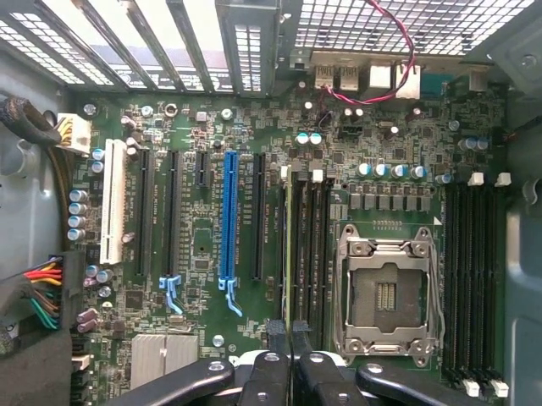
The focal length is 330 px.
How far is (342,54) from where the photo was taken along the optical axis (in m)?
0.219

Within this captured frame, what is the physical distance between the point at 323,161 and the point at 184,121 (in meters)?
0.108

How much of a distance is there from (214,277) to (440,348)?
0.176 m

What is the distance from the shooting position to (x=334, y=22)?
0.186m

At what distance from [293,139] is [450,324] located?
0.180 meters

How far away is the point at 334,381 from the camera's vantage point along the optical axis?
0.280 feet

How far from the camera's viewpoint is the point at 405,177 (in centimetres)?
25.1

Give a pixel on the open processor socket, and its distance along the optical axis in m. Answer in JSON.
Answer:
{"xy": [389, 291], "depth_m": 0.246}

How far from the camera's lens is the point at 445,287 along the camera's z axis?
0.248m

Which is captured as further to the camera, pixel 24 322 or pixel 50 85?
pixel 50 85

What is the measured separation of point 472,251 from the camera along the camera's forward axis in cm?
25.0

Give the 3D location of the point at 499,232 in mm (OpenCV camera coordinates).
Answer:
(175, 19, 253)

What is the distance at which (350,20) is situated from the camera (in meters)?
0.183

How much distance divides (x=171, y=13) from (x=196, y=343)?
0.207m

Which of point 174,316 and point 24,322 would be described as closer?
point 24,322

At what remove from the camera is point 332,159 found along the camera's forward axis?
0.821 feet

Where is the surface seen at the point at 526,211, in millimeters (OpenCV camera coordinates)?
(186, 3, 239)
